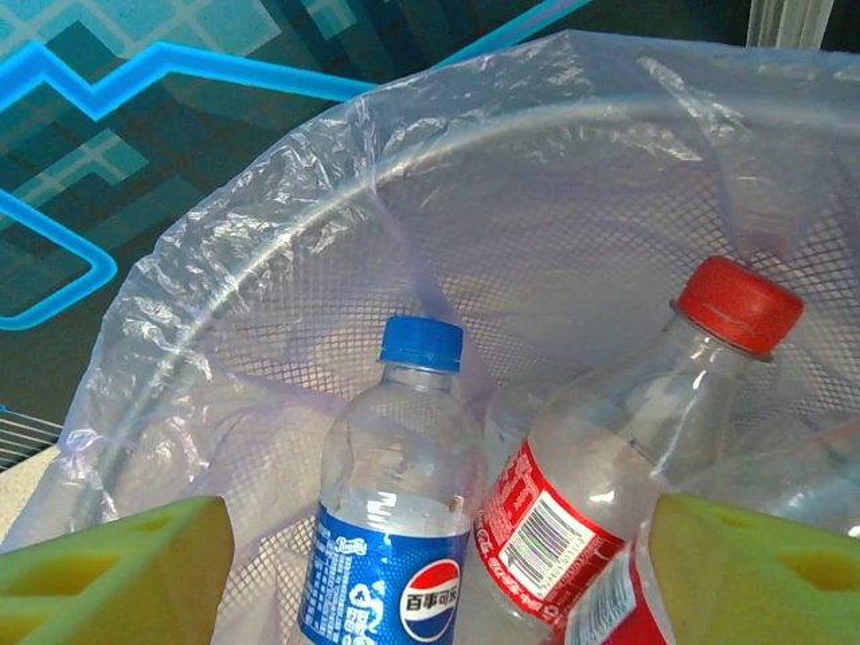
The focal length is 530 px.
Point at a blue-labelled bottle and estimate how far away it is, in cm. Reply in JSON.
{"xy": [398, 539], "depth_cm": 16.9}
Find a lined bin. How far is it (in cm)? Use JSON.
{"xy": [270, 242], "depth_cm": 16.0}
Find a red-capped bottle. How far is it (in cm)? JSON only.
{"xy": [604, 485], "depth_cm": 16.3}
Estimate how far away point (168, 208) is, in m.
0.40
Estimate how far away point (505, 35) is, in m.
0.36
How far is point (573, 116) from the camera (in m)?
0.14
